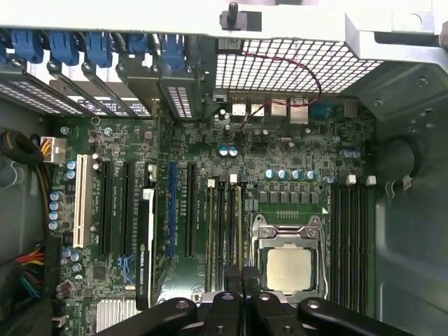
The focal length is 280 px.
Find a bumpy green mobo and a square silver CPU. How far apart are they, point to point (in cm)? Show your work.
Bumpy green mobo: pixel (210, 139), depth: about 27.6 cm
Square silver CPU: pixel (288, 269), depth: about 26.6 cm
Difference in the image plane: about 14.7 cm
Depth difference = 27.6 - 26.6 = 1.0 cm
Total distance = sqrt(difference in the image plane^2 + depth difference^2) = sqrt(14.7^2 + 1.0^2) = 14.7 cm
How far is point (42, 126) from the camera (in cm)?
25.8
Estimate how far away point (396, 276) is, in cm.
25.1
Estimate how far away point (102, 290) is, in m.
0.264
